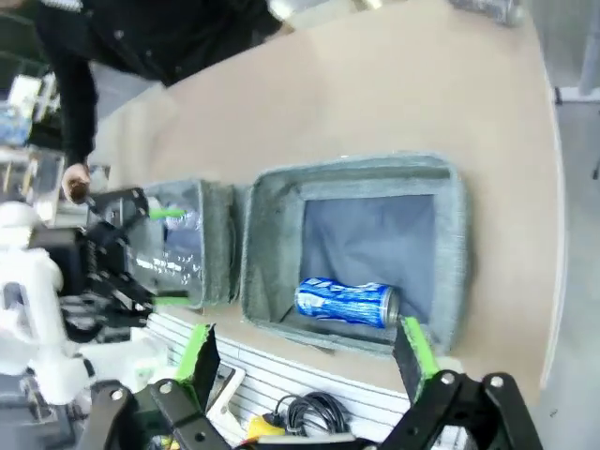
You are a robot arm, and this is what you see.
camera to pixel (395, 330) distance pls approx. 40.0 cm
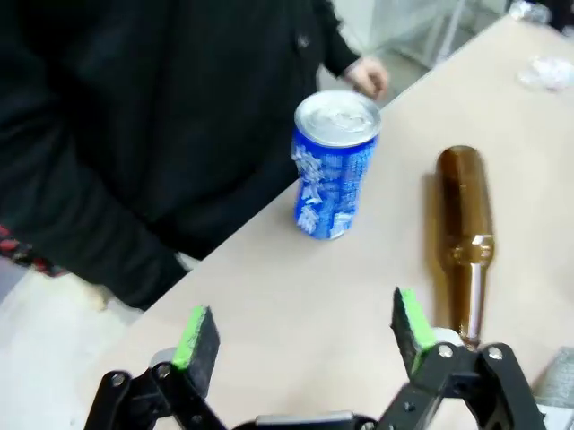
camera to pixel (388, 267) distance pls approx. 27.5 cm
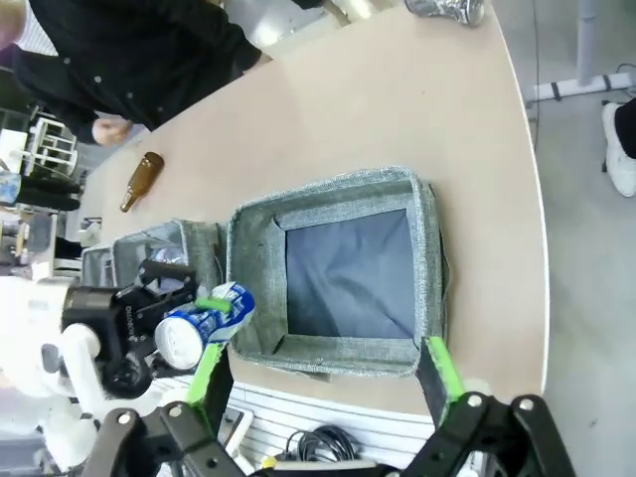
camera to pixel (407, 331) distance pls approx. 41.7 cm
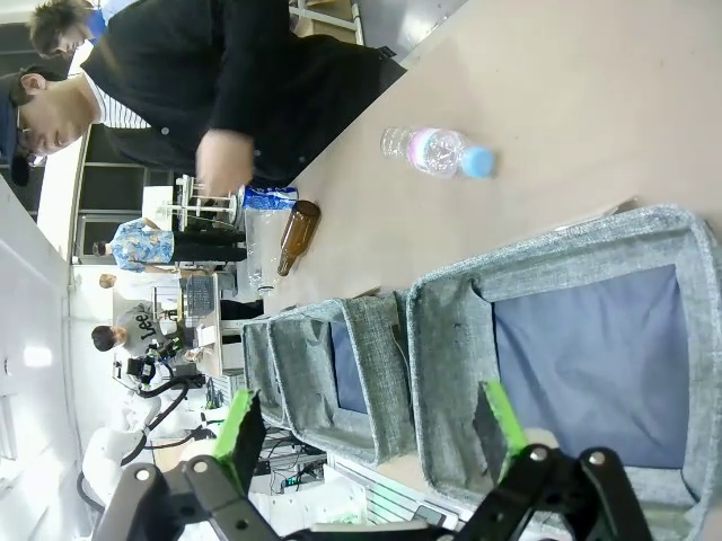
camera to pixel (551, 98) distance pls approx. 33.7 cm
